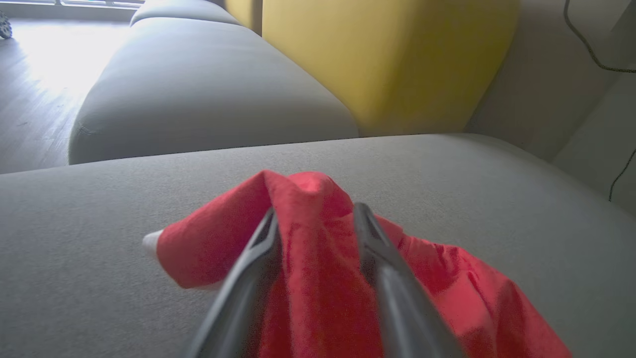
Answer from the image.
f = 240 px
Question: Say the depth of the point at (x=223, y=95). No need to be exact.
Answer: 52 centimetres.

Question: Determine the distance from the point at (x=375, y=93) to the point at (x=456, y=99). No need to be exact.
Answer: 19 centimetres.

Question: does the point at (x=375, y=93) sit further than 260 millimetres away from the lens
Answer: Yes.

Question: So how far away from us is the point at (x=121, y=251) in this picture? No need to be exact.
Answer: 19 centimetres.

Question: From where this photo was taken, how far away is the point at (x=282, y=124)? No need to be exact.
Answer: 52 centimetres.

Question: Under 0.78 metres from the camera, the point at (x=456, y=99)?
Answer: Yes.

